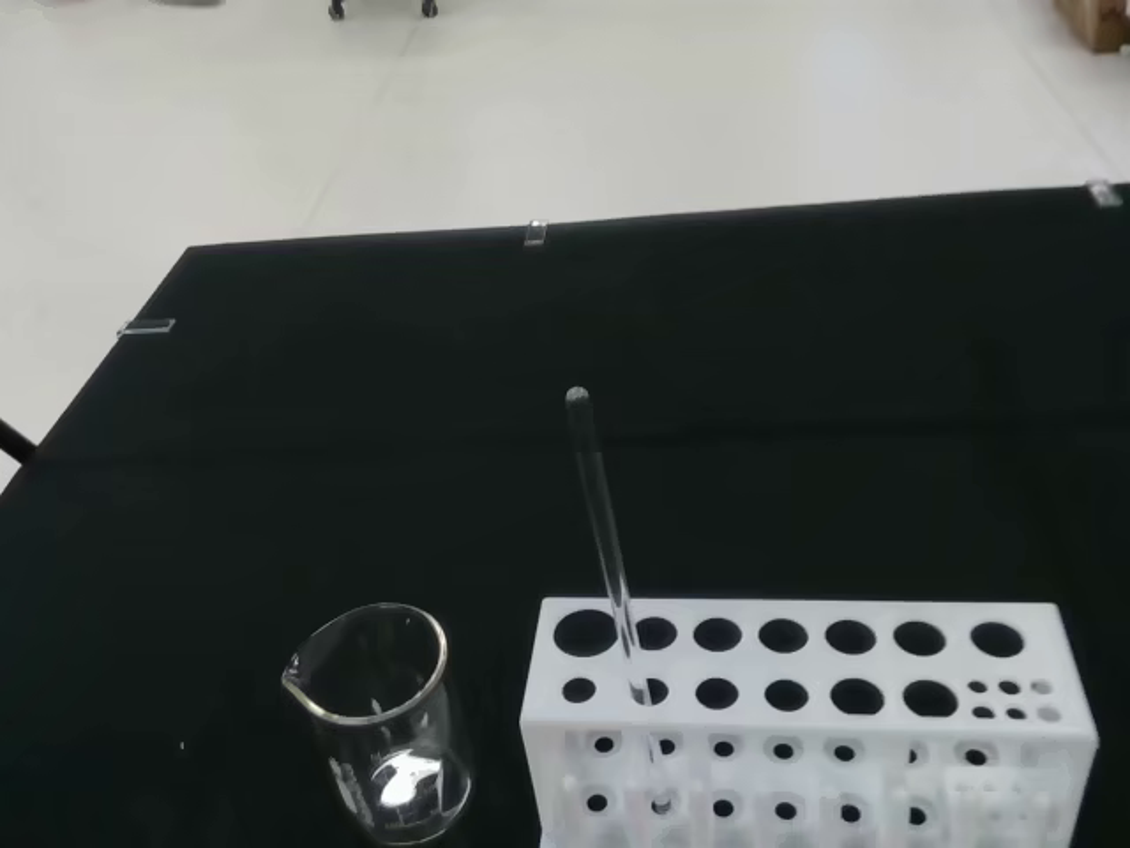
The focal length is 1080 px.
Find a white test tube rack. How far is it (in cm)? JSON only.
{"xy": [804, 726], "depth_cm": 43.4}
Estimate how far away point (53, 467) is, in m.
0.779
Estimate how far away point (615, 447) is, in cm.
72.8
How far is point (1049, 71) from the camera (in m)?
2.893
